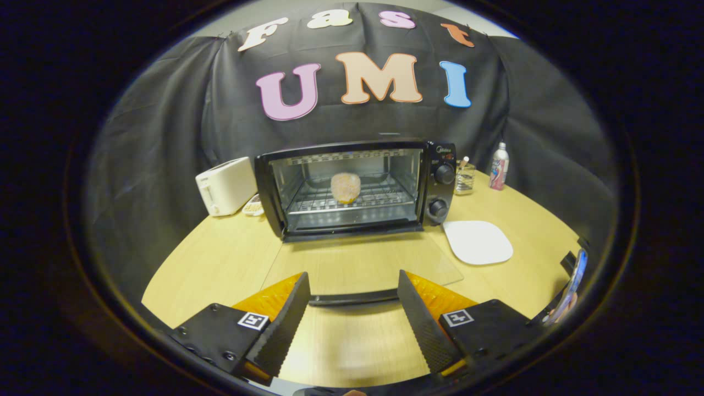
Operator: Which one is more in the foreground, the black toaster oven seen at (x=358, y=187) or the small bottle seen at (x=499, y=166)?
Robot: The black toaster oven
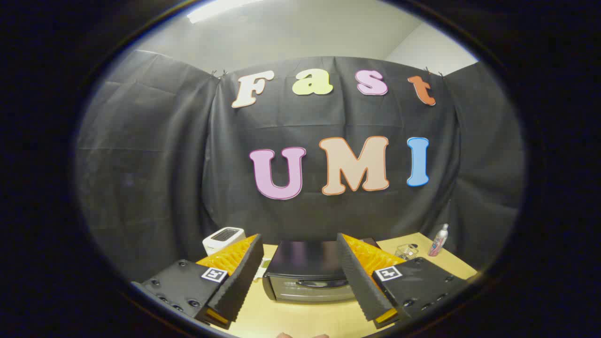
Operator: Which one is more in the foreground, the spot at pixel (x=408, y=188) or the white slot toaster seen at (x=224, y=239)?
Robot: The white slot toaster seen at (x=224, y=239)
